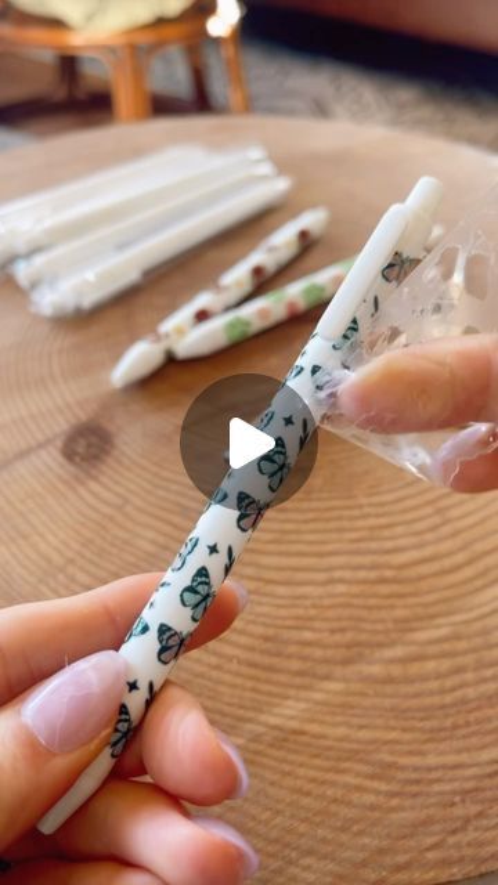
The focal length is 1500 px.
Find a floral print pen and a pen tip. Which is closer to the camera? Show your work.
Floral print pen: at (249, 488), depth ≈ 28.5 cm
Pen tip: at (139, 361), depth ≈ 43.0 cm
Depths: 28.5 < 43.0
Answer: floral print pen
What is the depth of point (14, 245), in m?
0.483
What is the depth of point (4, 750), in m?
0.268
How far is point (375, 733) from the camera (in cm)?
32.7
